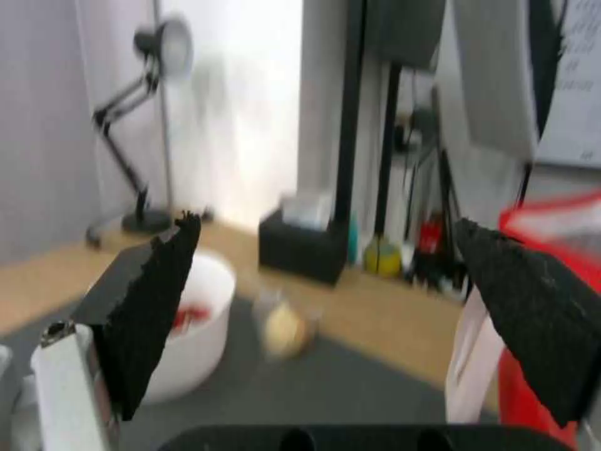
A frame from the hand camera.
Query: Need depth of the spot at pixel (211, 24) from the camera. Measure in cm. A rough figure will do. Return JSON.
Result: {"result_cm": 89}
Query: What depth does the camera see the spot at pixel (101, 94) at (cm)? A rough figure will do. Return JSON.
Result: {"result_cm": 114}
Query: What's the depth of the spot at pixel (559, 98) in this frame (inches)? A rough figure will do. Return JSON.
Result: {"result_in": 84}
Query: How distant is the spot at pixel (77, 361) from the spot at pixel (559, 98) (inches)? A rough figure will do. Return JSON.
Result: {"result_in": 112}
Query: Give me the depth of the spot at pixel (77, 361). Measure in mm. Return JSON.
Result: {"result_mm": 64}
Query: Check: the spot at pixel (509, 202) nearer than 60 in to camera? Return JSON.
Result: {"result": false}
